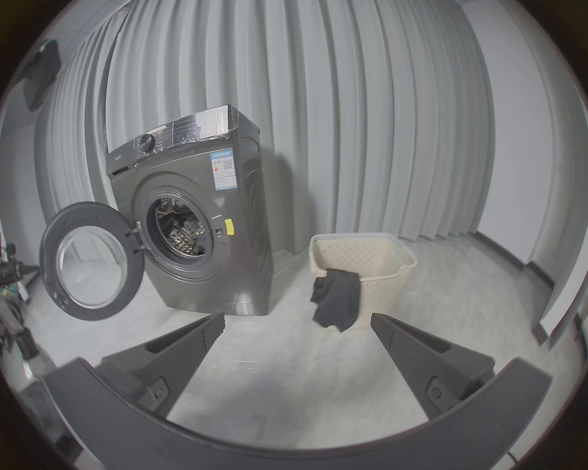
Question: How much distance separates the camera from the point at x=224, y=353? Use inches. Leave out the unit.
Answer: 20.9

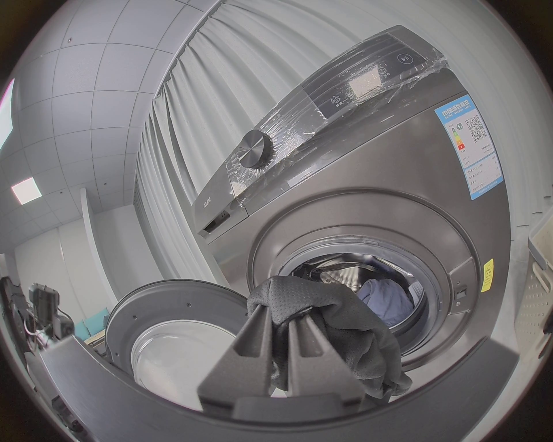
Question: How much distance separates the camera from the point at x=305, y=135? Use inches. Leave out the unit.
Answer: 6.6

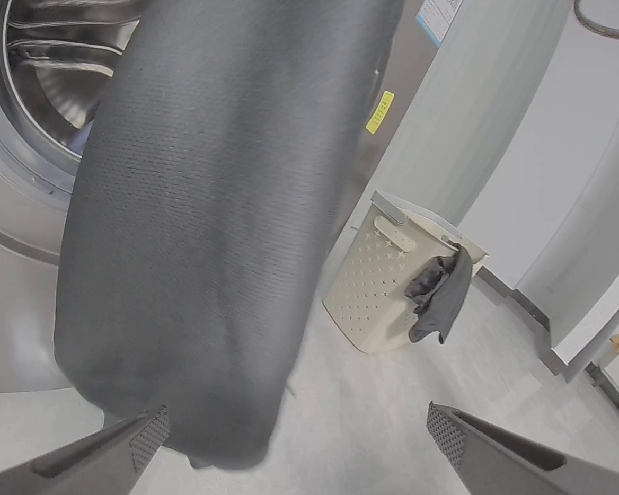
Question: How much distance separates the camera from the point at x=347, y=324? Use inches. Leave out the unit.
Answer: 27.2

